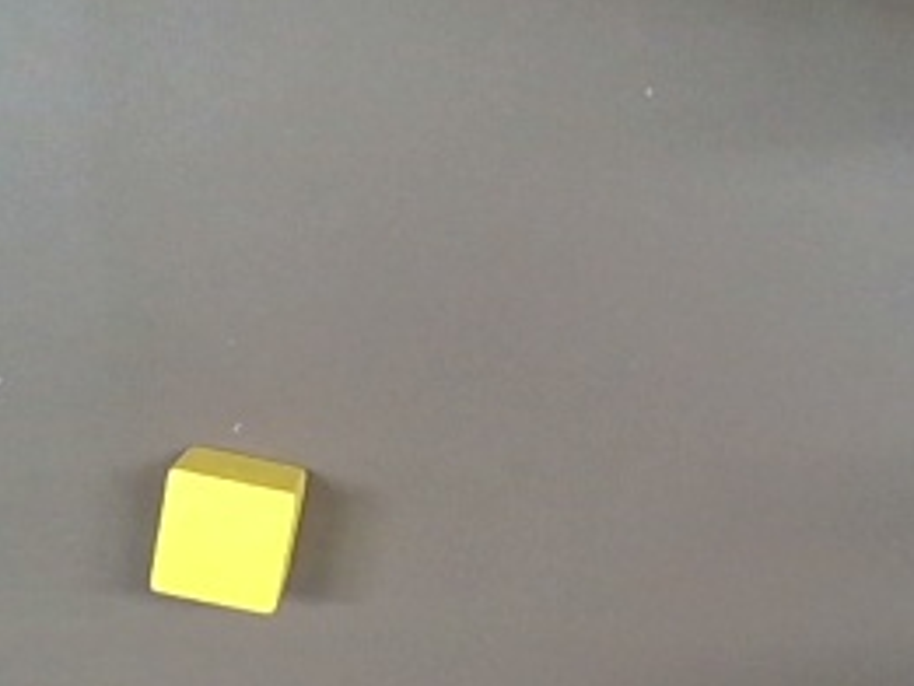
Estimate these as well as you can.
Query: Measured side to side, is the yellow block larger than 10 centimeters?
Result: nope
